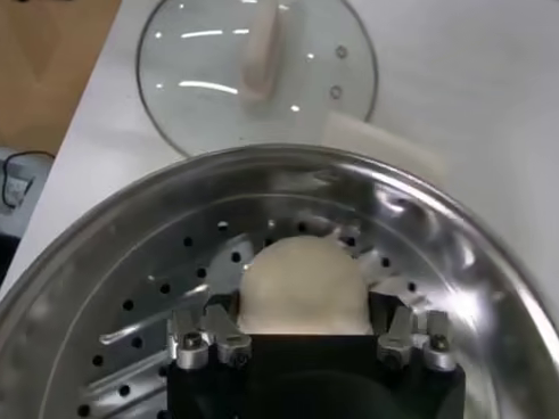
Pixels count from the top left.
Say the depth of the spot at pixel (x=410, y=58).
18.4 in
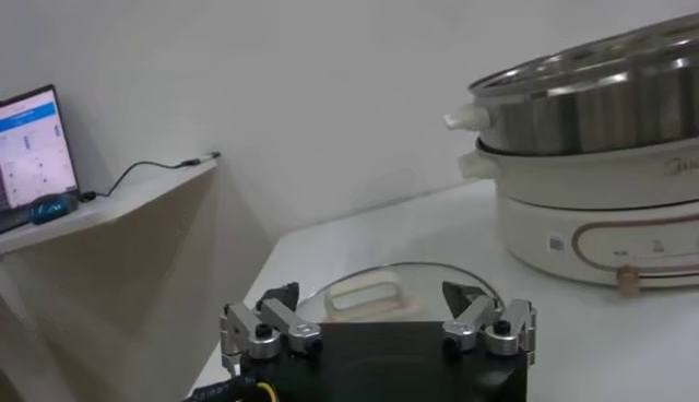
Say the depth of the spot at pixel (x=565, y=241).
14.1 in
